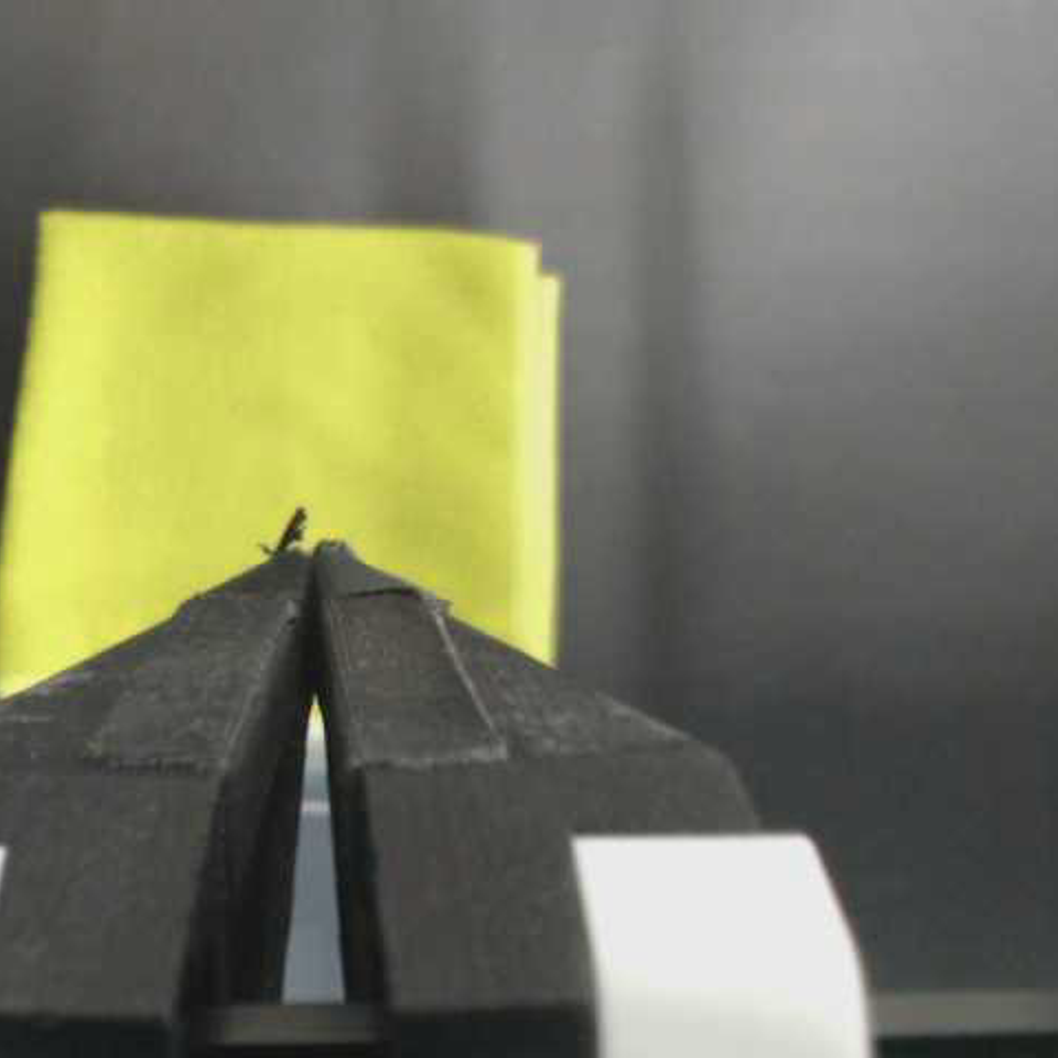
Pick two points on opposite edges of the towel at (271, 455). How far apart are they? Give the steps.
Physical size ≈ 15.5 cm
Opposite edges: (9, 453), (556, 458)
Apparent size = √((556 − 9)² + (458 − 453)²) = 547 px
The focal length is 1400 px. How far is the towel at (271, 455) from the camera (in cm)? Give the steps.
Distance = focal length × physical size ÷ apparent size = 1400 × 15.5 ÷ 547 = 39.7 cm
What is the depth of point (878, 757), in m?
0.097
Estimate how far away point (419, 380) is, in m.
0.397
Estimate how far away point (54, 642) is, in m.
0.380
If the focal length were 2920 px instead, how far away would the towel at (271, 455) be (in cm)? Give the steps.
Distance = focal length × physical size ÷ apparent size = 2920 × 15.5 ÷ 547 = 82.7 cm
